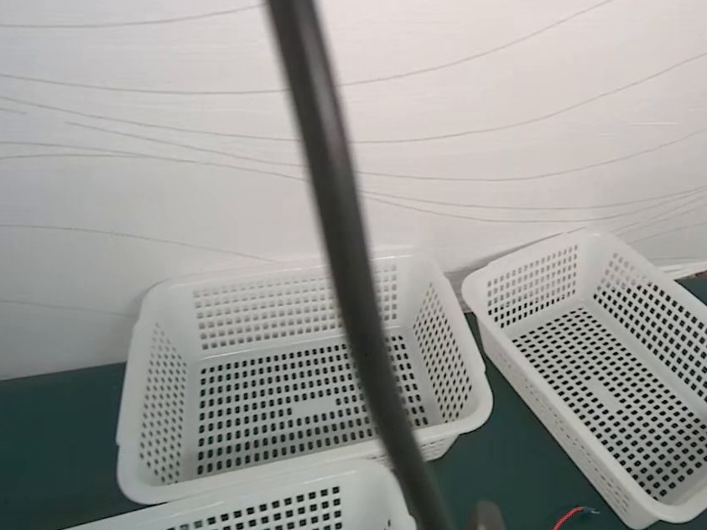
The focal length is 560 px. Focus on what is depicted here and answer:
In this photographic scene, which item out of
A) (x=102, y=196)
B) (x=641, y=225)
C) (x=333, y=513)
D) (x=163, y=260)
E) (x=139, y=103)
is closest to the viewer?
(x=333, y=513)

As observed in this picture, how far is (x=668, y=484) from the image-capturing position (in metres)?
0.597

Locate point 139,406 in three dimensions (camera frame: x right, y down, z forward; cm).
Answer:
(-19.6, 12.3, 59.1)

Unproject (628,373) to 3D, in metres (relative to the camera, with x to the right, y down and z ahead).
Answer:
(0.366, 0.134, 0.707)

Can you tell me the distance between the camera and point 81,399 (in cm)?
73.3

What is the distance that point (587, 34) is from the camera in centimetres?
58.8

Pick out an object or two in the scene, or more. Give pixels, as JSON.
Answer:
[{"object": "black cable", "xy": [314, 108]}]

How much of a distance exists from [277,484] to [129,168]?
33.0 centimetres

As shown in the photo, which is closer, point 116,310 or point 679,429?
point 679,429

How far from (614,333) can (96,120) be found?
0.670 meters

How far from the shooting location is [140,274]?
2.316 ft

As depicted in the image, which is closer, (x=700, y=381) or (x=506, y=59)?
(x=506, y=59)

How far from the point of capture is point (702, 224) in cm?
81.7

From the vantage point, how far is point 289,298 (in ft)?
2.426

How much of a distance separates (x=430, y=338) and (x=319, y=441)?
0.172 meters

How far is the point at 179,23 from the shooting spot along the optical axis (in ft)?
1.756

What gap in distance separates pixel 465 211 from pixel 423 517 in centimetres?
67.0

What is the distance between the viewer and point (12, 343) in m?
0.741
